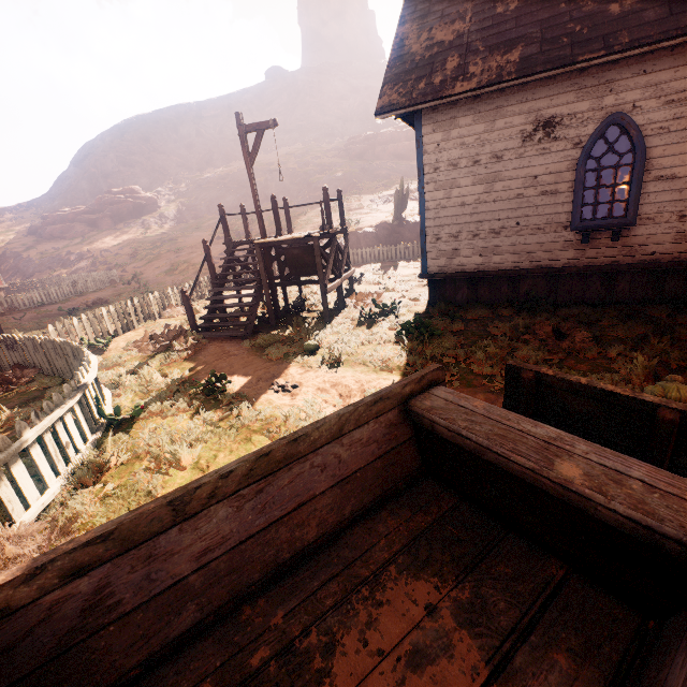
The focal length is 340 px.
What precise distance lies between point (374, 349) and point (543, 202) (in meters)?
5.34

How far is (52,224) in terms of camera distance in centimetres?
4425

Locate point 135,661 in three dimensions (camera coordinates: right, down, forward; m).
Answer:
(-0.90, 1.38, 1.49)

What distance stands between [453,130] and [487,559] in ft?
29.8

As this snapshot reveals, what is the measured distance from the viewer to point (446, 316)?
26.9 ft

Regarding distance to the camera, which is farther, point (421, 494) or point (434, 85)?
point (434, 85)

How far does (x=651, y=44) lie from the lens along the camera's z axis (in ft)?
20.0

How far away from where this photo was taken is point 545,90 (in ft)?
23.8

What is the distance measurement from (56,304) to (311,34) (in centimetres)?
8174

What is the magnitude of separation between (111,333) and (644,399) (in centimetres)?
1294

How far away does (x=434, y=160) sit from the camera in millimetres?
8539

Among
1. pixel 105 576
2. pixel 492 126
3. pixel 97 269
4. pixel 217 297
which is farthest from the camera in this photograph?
pixel 97 269

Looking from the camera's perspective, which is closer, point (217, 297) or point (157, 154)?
point (217, 297)

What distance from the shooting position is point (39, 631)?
1.33 meters

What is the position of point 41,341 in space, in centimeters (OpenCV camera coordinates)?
(-704, -4, 801)

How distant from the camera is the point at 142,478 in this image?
4.27 meters

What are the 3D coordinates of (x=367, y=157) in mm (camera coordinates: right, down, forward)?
(3074, -23704, 43719)

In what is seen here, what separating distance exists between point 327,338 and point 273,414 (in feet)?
10.8

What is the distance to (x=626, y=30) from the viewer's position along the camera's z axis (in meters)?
6.38

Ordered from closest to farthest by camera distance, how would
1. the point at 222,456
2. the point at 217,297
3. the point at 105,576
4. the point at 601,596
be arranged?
the point at 105,576, the point at 601,596, the point at 222,456, the point at 217,297

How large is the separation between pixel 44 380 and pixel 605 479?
1041 centimetres

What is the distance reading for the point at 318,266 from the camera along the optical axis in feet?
29.2

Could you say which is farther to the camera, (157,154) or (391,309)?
(157,154)
